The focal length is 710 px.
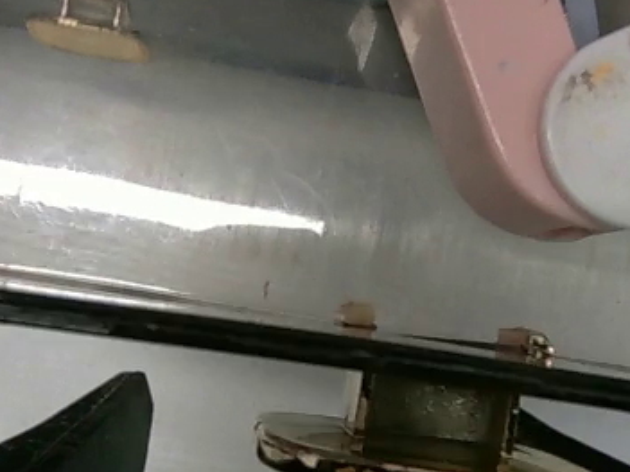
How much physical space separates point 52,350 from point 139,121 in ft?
0.310

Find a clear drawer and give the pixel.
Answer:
[228,205]

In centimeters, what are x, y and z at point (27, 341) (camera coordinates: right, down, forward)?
(-10.9, 4.0, 26.2)

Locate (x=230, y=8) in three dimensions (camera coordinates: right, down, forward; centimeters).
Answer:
(-3.3, -8.9, 28.4)

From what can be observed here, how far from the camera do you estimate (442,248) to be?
0.286 metres

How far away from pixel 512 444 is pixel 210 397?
18.9 cm

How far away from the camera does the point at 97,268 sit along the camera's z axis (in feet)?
0.882

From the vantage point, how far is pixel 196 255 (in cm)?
27.4

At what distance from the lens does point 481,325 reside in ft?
0.935

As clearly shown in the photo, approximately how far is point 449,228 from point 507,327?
0.045 metres

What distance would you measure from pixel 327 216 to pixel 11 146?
4.90 inches

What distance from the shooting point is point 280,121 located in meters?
0.283

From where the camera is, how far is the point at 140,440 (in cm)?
14.1

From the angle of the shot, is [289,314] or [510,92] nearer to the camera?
[510,92]

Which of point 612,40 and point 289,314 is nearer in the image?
point 612,40

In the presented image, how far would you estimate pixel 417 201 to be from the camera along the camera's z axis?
0.287m

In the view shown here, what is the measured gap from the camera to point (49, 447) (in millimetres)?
96

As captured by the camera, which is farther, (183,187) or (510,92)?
(183,187)
